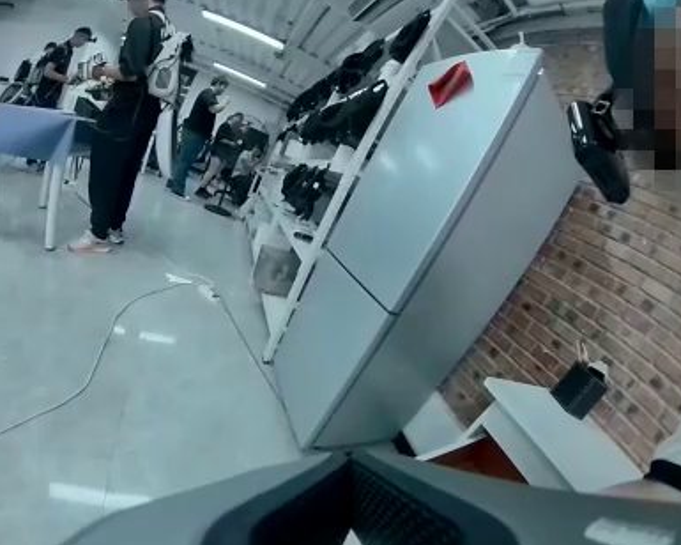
depth from camera for the spot at pixel (494, 209)

The spot at pixel (494, 209) sits about 70.3 cm away.

How far away does the spot at pixel (237, 209) sit from the point where this was shot?

About 418.9 cm.

Order the spot at pixel (221, 237) and the spot at pixel (451, 230) by distance to the camera: which is closest?

It looks like the spot at pixel (451, 230) is nearer.

Which of these two is further from the camera: the spot at pixel (312, 269), the spot at pixel (393, 179)?

The spot at pixel (312, 269) is more distant.

How much distance separates the camera from the spot at pixel (324, 340)?

Looks like 93.7 cm.

Work out how far the spot at pixel (221, 237) is from the spot at pixel (451, 230).

265.0 cm

Could you tell me how far apart the spot at pixel (324, 340) and the spot at pixel (312, 269) really are?

Around 36.6 cm.

